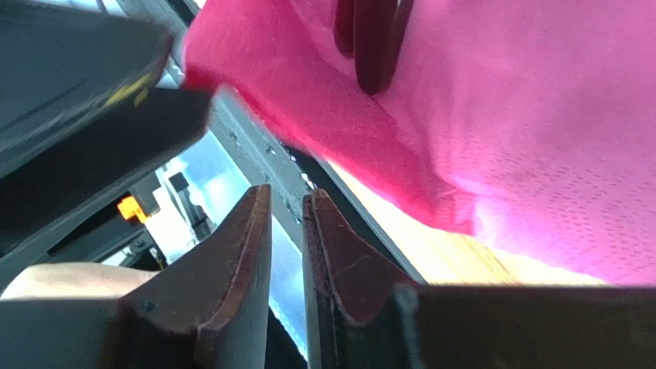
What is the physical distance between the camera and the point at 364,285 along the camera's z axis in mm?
83

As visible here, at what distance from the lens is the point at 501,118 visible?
0.14 m

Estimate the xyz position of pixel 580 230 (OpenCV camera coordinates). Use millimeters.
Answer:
(60, 11, 139)

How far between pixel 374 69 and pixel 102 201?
0.281ft

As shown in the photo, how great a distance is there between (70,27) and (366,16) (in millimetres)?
79

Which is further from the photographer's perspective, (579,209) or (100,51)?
(579,209)

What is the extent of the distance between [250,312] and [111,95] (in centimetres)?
5.0

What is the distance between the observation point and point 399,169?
7.01 inches

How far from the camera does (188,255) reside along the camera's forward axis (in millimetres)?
97

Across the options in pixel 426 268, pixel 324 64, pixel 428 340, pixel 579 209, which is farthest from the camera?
pixel 426 268

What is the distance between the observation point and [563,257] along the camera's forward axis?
0.495ft

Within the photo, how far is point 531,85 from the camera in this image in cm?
12.4

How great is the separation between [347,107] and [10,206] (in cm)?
10.3

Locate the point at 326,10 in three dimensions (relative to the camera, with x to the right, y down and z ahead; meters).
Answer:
(-0.001, -0.057, 0.177)

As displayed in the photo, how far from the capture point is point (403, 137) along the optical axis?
0.600ft

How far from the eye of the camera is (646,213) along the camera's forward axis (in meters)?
0.12

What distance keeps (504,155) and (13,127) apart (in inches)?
4.53

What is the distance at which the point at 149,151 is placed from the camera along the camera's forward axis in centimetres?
13.7

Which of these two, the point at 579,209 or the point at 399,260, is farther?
the point at 399,260

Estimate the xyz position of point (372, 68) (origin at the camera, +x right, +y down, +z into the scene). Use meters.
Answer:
(0.013, -0.035, 0.166)

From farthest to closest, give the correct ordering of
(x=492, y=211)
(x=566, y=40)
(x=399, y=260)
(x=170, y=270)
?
1. (x=399, y=260)
2. (x=492, y=211)
3. (x=566, y=40)
4. (x=170, y=270)

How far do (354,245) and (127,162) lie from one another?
0.220 ft

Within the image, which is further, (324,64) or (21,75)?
(324,64)
